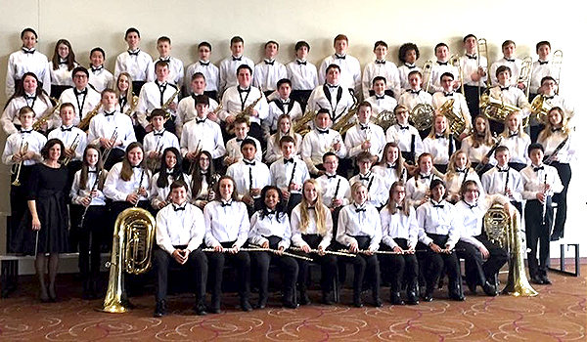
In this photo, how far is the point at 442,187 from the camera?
5957 mm

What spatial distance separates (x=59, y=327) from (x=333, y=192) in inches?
104

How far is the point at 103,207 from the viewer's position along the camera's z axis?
19.4ft

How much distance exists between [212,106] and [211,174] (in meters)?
1.25

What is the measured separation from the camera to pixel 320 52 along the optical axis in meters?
8.20

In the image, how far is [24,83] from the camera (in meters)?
6.61

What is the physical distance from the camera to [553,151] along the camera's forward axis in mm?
7141

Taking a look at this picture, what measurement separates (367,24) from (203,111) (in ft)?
8.62

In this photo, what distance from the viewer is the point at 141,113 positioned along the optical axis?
7035mm

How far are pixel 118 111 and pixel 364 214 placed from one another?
266 centimetres

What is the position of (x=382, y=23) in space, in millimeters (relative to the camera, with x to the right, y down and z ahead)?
(1064, -1770, 8281)

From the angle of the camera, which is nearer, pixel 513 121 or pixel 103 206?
pixel 103 206

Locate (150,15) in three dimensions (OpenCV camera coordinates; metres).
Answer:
(-1.61, -1.76, 7.76)

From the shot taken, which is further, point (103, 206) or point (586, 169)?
point (586, 169)

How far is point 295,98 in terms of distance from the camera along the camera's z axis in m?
7.81

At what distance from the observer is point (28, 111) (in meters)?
6.21

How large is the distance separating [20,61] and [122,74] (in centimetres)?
106

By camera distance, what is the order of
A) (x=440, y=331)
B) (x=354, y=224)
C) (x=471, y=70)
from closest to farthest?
(x=440, y=331), (x=354, y=224), (x=471, y=70)

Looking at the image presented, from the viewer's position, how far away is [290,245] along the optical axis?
5.63 meters

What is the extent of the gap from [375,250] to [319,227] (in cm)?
49

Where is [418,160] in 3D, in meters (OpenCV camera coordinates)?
(1.17, -0.10, 6.47)

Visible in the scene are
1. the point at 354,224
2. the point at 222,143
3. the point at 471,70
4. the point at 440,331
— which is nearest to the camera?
the point at 440,331
